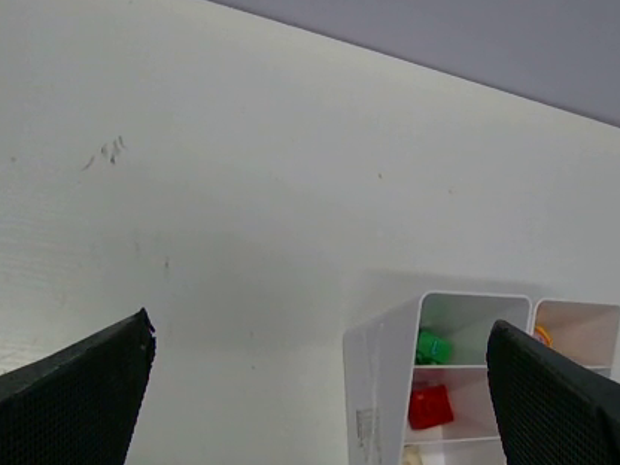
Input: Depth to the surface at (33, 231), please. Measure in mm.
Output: About 435 mm
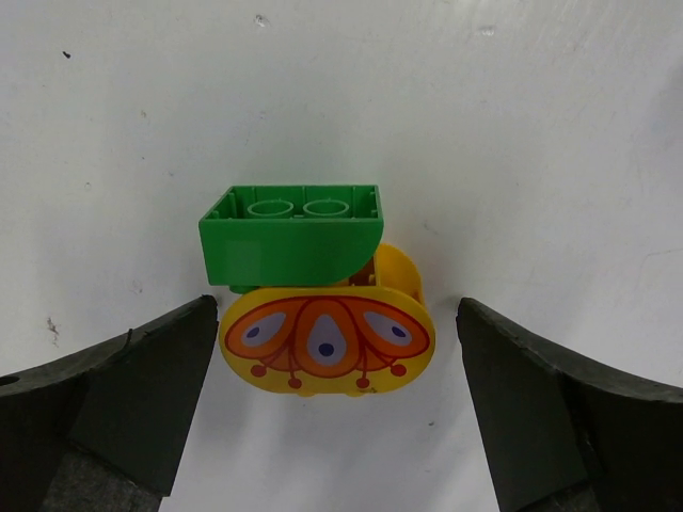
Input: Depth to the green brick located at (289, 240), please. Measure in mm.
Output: About 107 mm
